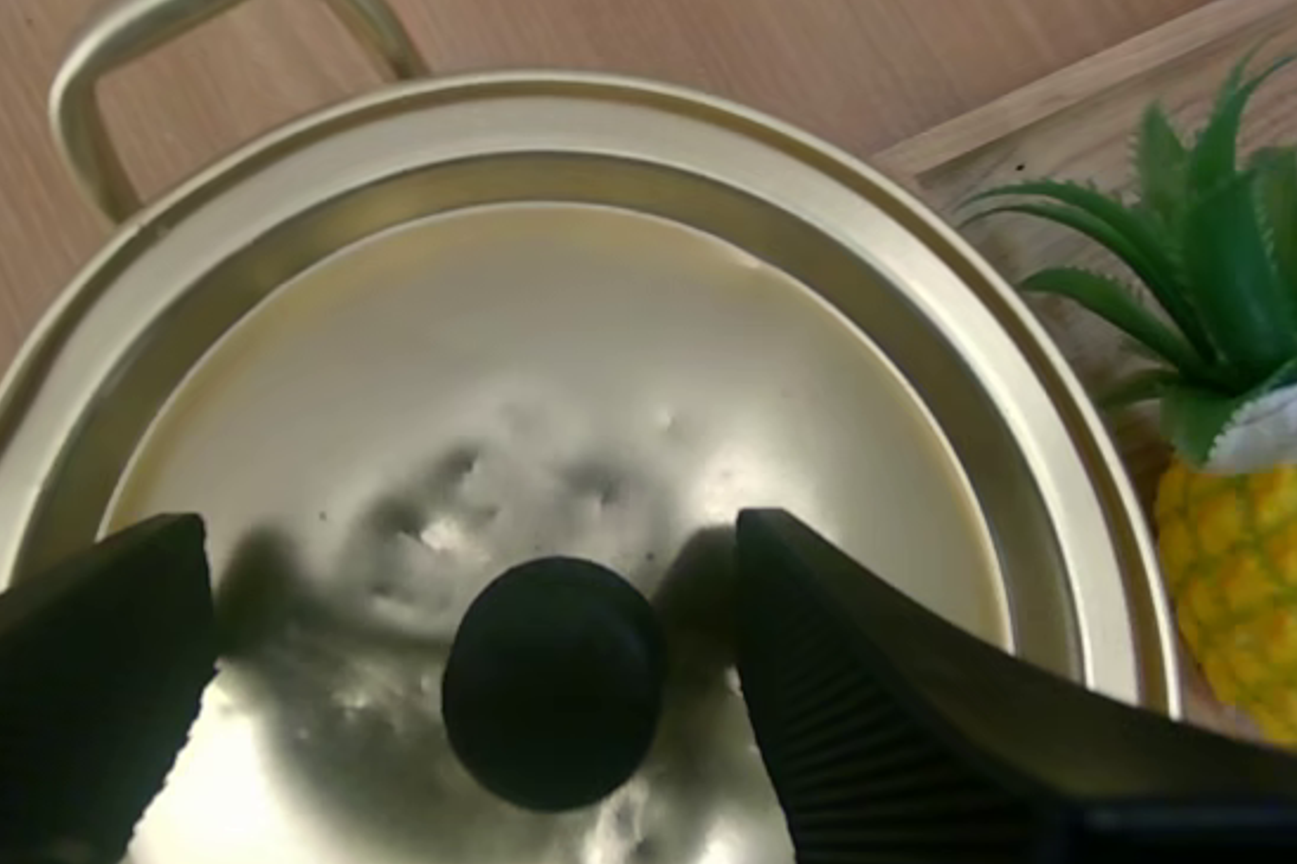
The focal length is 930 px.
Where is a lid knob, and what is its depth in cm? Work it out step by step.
Position in the image: (557, 682)
Endpoints: (529, 807), (579, 559)
Apparent span = √((579 - 529)² + (807 - 559)²) = 253 px
Actual span ≈ 2.9 cm
Distance from the camera = focal length × actual span / apparent span = 930 × 2.9 / 253 = 10.7 cm
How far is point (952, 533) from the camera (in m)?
0.135
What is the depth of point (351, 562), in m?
0.125
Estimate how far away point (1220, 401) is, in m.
0.161
